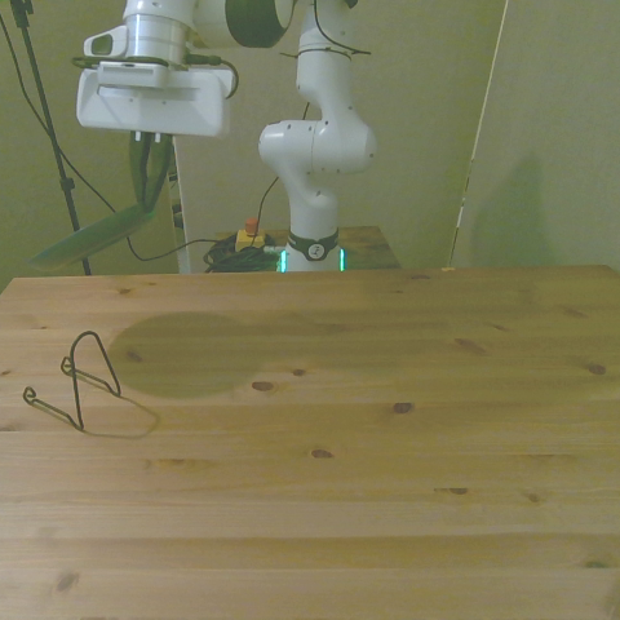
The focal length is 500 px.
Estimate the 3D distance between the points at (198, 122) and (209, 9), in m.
0.15
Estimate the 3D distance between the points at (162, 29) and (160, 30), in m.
0.002
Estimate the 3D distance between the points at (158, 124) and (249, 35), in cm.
16.2
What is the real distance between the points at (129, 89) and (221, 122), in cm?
12.8
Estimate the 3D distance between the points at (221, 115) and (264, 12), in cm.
13.9
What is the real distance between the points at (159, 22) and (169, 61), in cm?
4.1
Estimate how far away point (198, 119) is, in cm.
61.0
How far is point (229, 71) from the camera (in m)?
0.60
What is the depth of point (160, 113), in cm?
62.1
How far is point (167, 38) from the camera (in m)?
0.59
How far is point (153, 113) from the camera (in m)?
0.62
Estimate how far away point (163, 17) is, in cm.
58.0
